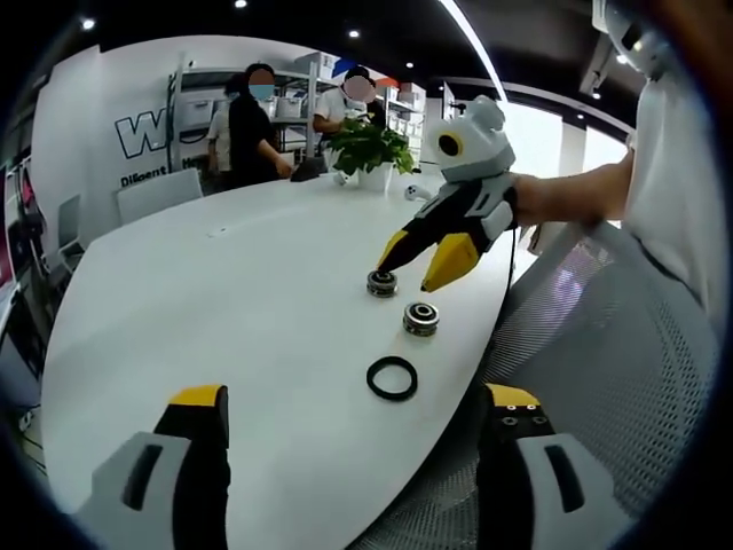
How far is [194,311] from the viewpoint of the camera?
26.5 centimetres

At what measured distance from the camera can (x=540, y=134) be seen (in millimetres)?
3441

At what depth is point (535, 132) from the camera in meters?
3.485

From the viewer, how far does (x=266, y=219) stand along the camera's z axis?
0.588m

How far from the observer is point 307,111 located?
2.117 m

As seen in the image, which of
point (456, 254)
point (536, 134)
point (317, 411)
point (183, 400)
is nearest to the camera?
point (183, 400)

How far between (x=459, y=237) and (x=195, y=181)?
1208 millimetres

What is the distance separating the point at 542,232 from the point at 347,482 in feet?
3.545

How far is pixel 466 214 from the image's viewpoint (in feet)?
0.566

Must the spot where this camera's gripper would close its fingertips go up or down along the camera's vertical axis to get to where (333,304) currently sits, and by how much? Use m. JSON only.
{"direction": "up", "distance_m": 0.028}

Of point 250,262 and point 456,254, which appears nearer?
point 456,254

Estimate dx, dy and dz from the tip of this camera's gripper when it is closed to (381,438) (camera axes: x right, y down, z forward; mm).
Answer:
(12, 64, 42)

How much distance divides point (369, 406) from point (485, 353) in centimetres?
15.2

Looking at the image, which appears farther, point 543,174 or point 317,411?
point 543,174

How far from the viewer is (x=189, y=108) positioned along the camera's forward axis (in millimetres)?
1212

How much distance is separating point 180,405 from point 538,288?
1.368ft

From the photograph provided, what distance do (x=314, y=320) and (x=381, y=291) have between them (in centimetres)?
9.7

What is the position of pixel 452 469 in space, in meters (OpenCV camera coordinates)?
(0.070, 0.144, 0.132)

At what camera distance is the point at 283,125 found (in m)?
2.264

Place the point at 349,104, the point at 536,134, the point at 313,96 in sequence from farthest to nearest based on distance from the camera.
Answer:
the point at 536,134, the point at 313,96, the point at 349,104

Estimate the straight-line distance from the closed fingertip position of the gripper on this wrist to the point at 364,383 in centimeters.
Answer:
9.5

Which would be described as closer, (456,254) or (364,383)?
(456,254)

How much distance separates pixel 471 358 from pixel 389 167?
85.2 centimetres

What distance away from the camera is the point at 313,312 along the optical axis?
286mm

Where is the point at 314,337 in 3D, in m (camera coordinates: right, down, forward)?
(-0.050, 0.061, 0.250)

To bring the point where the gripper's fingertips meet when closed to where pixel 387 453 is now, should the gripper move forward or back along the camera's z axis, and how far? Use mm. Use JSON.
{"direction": "forward", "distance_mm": 31}

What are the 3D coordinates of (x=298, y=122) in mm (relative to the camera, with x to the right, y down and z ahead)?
(-666, -1666, 2099)
